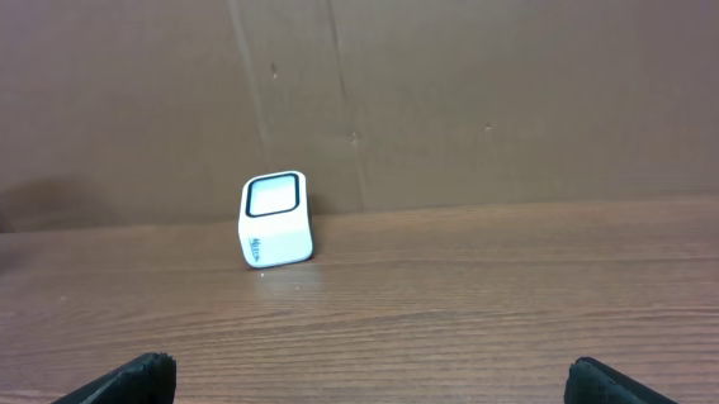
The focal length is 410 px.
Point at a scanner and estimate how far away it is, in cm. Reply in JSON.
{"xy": [275, 219], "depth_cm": 51.5}
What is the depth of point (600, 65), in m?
0.517
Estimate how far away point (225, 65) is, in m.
0.603
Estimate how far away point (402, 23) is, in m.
0.535
